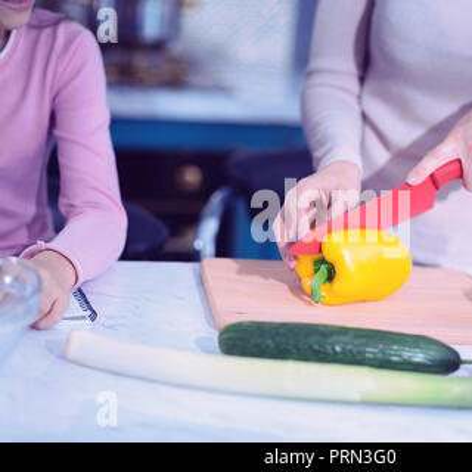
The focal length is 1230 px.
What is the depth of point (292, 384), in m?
1.280
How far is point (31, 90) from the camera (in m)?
1.739
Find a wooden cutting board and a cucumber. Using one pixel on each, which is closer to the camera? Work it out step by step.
Wooden cutting board: pixel (398, 311), depth ≈ 155.6 cm
Cucumber: pixel (339, 345), depth ≈ 132.6 cm
Depths: 132.6 < 155.6
Closer to the camera: cucumber
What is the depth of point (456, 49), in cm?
182.7
